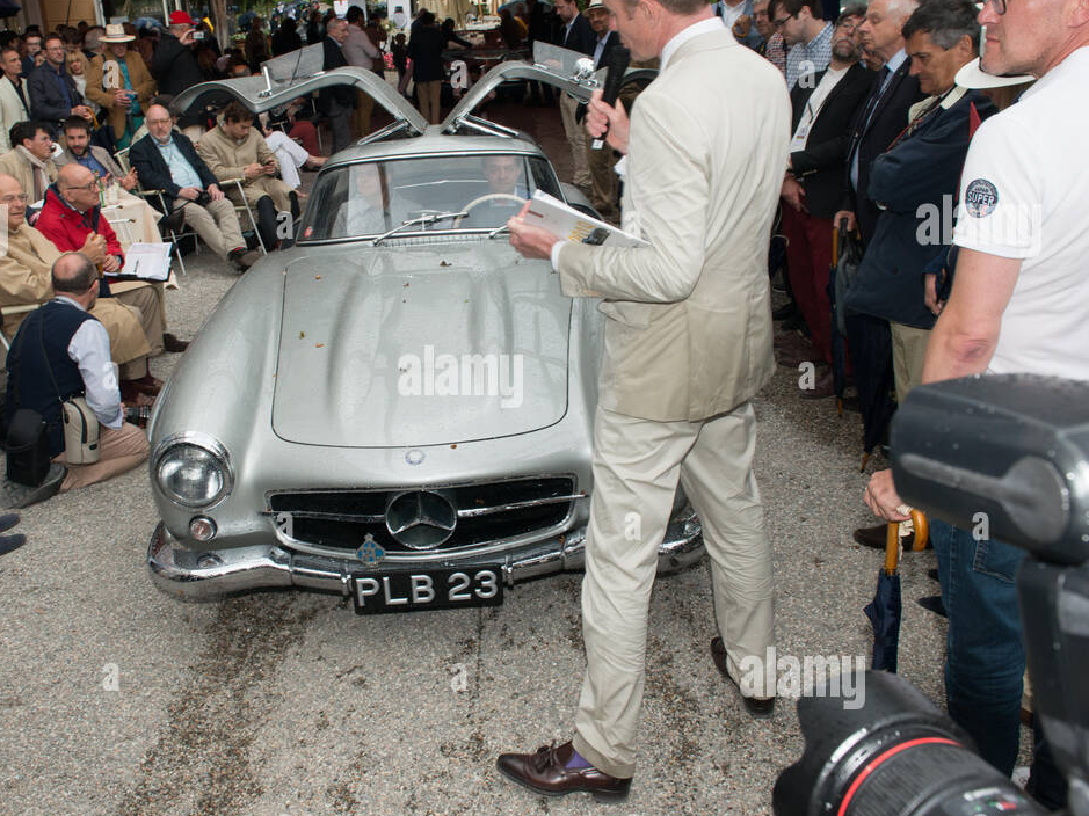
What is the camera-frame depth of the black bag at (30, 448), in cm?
455.9
